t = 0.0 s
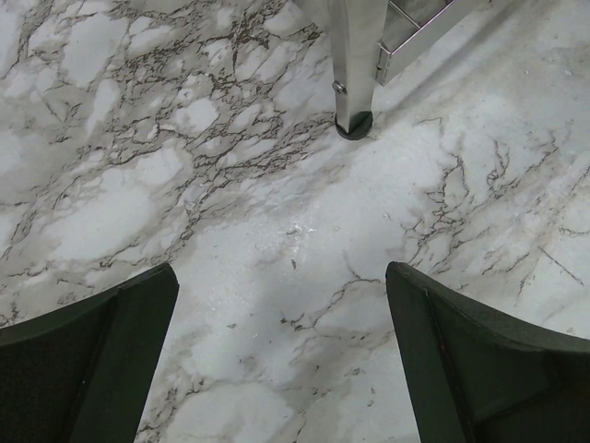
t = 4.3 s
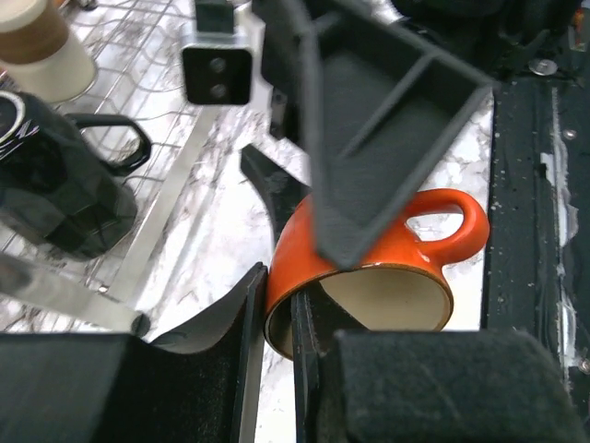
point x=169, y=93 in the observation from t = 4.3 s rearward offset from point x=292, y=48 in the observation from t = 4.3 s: 11.6 inches
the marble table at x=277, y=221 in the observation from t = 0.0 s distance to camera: 9.0 inches
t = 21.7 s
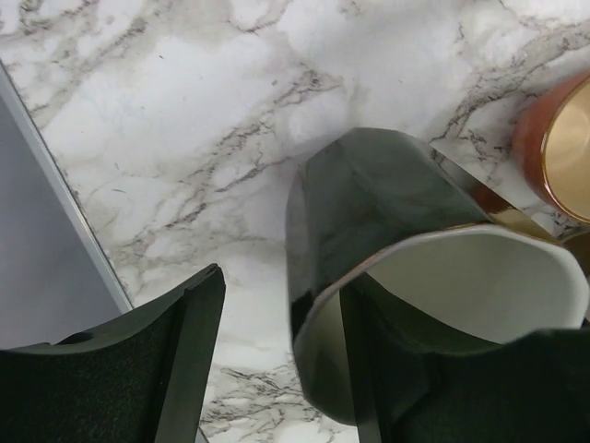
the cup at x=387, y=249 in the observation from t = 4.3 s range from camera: 4.2 inches
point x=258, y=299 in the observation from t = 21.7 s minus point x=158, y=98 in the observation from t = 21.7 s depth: 1.2 inches
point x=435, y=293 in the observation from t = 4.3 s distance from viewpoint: 4.9 inches
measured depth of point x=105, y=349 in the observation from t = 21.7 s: 2.5 inches
